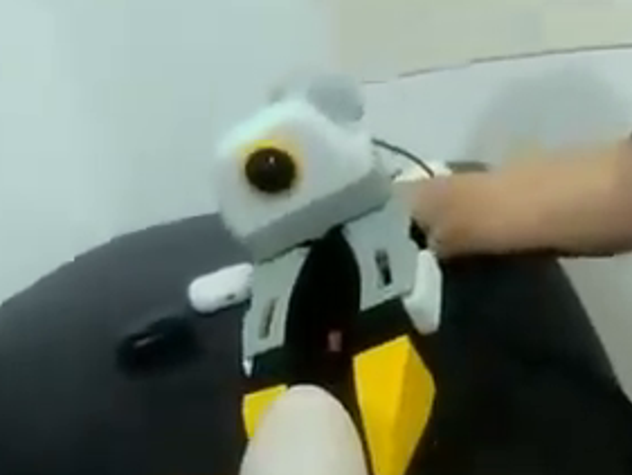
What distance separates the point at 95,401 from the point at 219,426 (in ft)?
0.33

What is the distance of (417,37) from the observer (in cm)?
64.7

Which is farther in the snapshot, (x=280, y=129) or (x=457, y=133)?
(x=457, y=133)

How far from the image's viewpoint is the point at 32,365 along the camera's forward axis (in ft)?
1.07

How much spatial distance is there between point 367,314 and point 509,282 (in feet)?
0.43

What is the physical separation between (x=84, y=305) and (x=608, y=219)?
0.48 meters

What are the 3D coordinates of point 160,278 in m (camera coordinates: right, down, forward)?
(-0.160, 0.040, 0.471)

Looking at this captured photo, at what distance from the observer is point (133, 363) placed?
0.29m

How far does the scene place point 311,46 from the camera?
2.235 feet

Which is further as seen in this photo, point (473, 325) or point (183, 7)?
point (183, 7)

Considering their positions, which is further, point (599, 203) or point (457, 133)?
point (457, 133)

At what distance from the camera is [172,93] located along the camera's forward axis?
743 mm

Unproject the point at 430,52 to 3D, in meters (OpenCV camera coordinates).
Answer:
(0.168, -0.273, 0.651)

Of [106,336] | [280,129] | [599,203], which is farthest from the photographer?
[106,336]

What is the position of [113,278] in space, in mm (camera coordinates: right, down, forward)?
(-241, 46, 532)

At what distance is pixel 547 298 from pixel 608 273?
546mm

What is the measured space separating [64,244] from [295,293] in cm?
67.4

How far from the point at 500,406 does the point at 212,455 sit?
118mm

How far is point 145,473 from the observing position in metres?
0.17

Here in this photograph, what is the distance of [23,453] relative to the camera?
0.670 feet

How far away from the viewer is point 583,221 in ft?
0.96

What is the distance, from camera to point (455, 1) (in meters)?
0.62

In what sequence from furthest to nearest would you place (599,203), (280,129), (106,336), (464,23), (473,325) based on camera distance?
1. (464,23)
2. (106,336)
3. (599,203)
4. (473,325)
5. (280,129)
